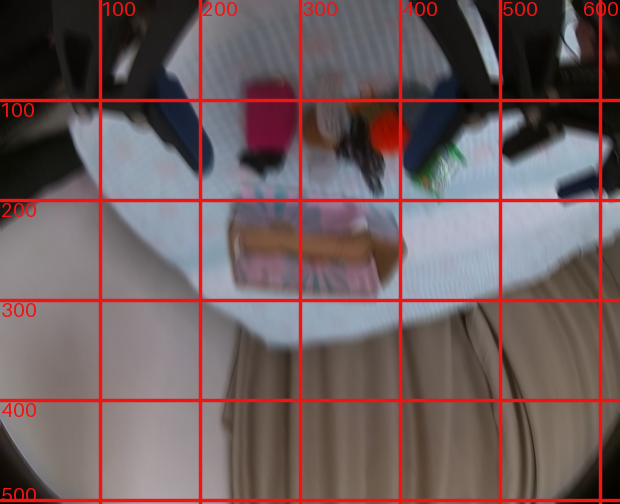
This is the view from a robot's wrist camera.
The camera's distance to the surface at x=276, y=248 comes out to 0.528 m.
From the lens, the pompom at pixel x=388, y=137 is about 0.295 m away.
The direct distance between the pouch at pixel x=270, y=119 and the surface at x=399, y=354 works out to 0.961 m.
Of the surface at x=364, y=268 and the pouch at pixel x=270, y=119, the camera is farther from the surface at x=364, y=268.
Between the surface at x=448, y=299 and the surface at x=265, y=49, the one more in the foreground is the surface at x=265, y=49.
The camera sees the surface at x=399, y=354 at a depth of 0.860 m.
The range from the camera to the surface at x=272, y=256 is 0.526 m.
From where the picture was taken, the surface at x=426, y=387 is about 0.683 m away.
